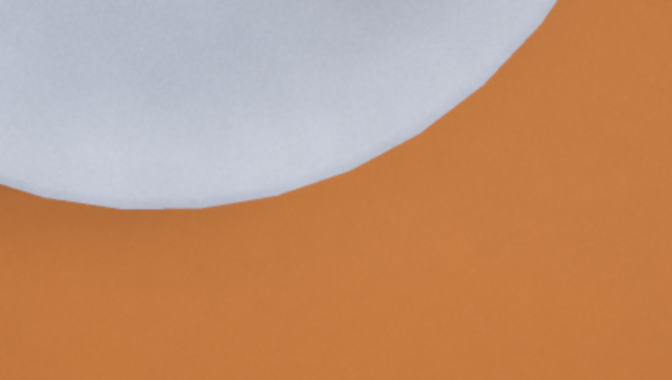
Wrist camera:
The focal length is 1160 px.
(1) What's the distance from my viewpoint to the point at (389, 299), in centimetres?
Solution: 28.1
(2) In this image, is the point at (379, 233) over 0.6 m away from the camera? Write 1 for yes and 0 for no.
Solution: 0
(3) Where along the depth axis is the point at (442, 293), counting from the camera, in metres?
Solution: 0.281
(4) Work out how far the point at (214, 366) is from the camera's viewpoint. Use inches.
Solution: 11.3
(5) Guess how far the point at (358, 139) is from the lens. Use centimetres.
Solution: 24.3
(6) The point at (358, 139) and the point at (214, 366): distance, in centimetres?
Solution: 7.8
